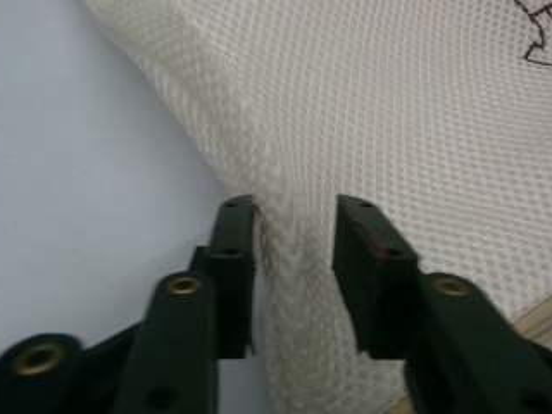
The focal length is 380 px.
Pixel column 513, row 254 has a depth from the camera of 5.7 inches.
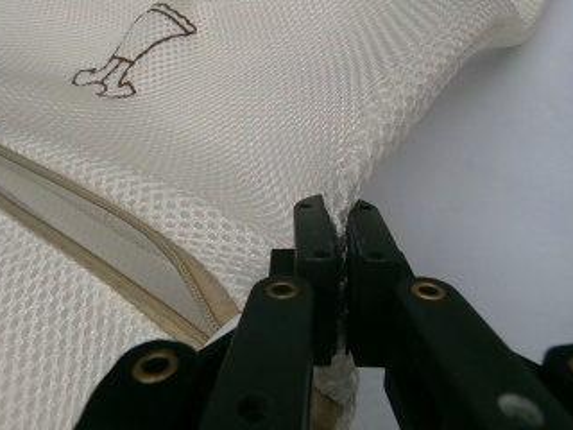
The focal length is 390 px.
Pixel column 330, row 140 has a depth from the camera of 6.2 inches.
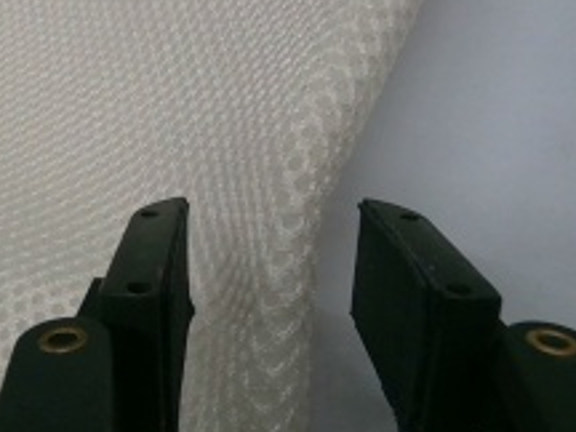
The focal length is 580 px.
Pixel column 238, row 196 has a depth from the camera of 5.3 inches.
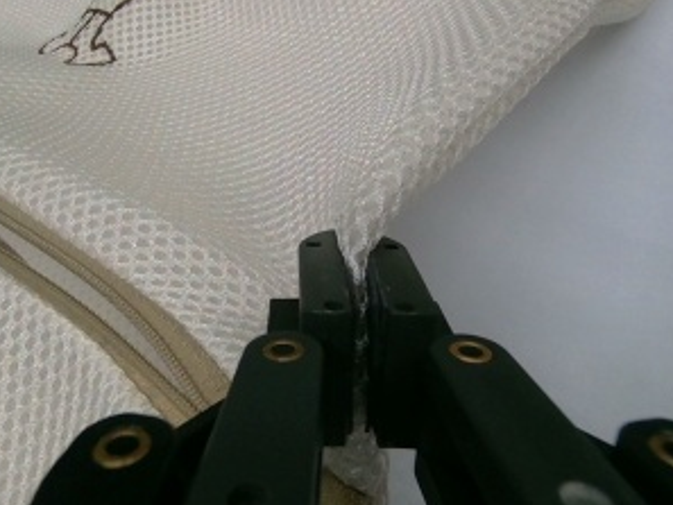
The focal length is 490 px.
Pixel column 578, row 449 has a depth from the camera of 2.1 inches.
